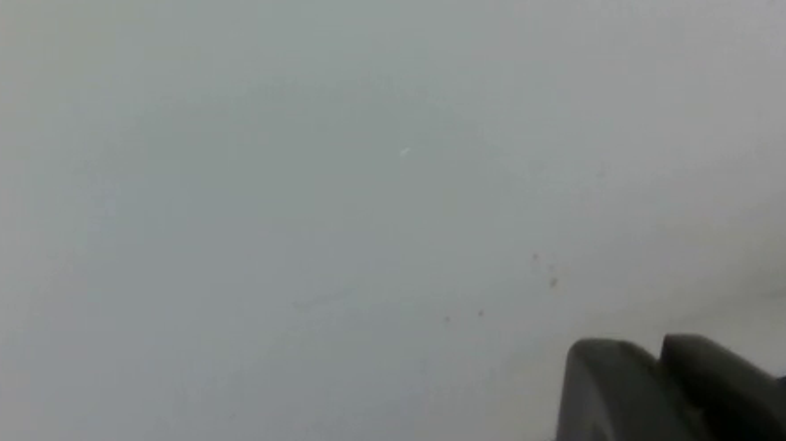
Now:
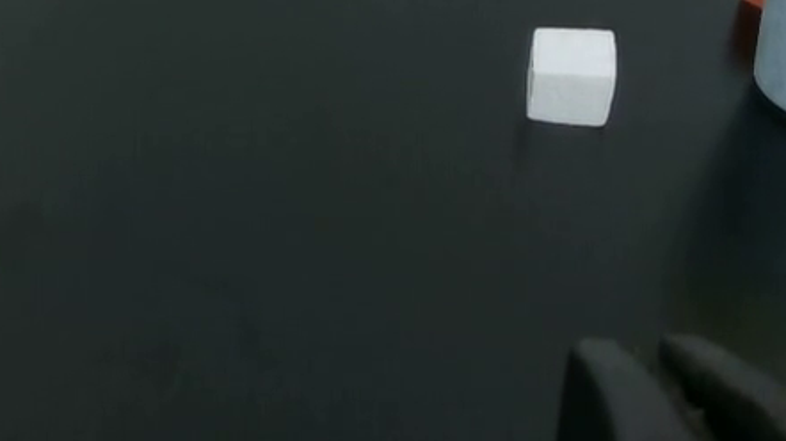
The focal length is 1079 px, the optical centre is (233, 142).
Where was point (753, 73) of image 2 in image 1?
out of view
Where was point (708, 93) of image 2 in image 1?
out of view
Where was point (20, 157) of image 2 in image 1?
out of view
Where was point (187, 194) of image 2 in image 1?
out of view
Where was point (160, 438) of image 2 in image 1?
out of view
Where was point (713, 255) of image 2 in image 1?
out of view
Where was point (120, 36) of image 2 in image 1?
out of view
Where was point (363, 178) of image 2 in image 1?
out of view
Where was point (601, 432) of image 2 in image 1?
on the gripper
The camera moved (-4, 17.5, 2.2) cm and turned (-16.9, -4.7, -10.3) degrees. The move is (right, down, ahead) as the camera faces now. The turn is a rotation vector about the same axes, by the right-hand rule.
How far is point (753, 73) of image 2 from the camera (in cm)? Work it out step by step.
Match in image 1: out of view, so can't triangulate
Depth: about 50.2 cm
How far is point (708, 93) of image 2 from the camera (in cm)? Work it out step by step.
Match in image 1: out of view, so can't triangulate
Depth: about 49.3 cm
